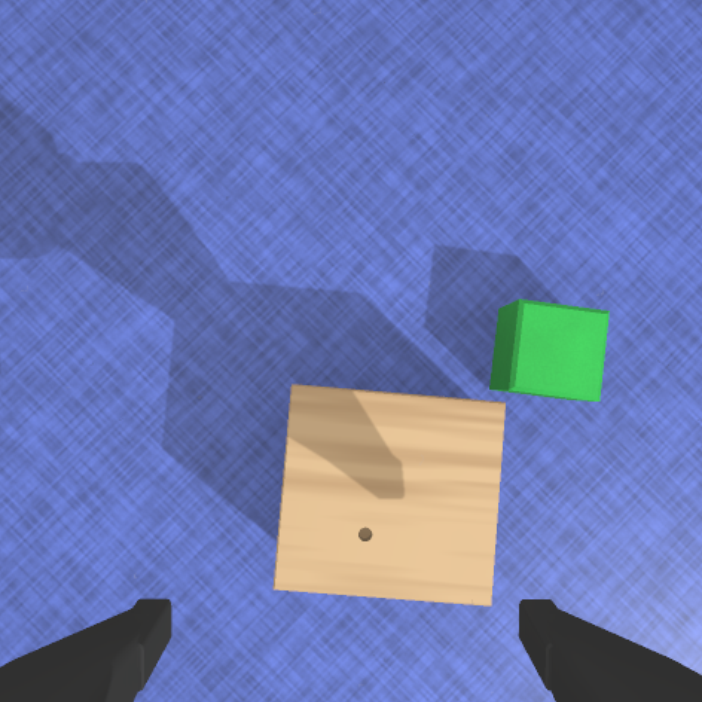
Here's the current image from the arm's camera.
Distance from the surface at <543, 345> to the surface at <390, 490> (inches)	3 in
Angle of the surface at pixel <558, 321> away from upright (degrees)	90°
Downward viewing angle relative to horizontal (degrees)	87°
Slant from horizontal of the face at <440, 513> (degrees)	0°
